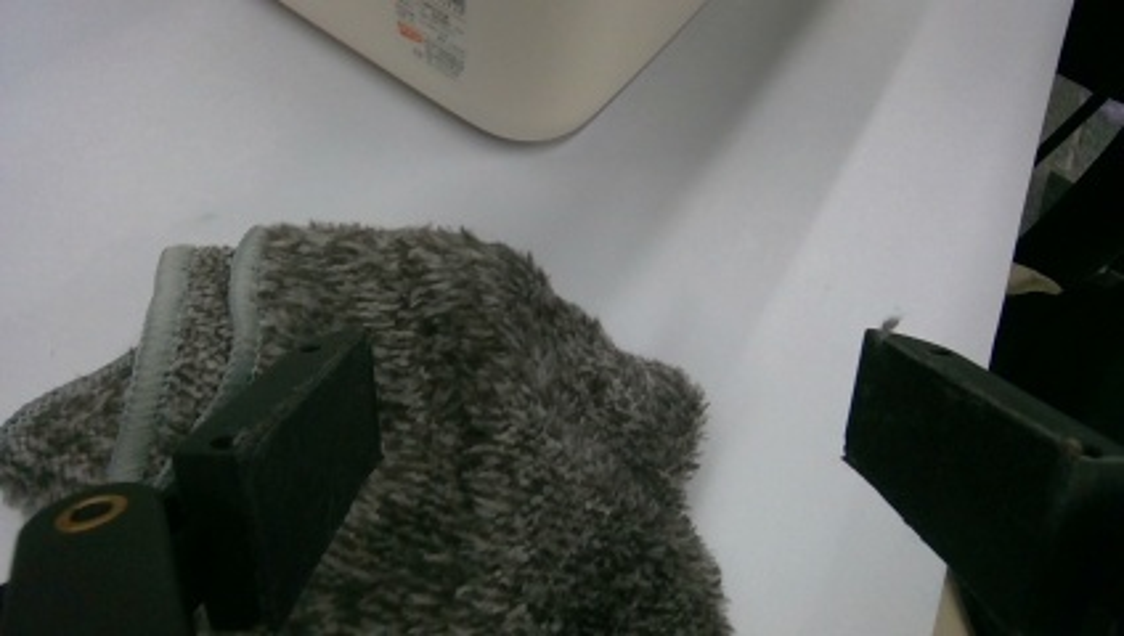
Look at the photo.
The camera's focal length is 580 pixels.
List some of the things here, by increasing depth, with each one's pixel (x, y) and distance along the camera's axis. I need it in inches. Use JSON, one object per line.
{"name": "gray fuzzy cloth", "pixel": [531, 478], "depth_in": 4.2}
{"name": "beige plastic appliance", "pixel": [515, 70], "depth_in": 6.9}

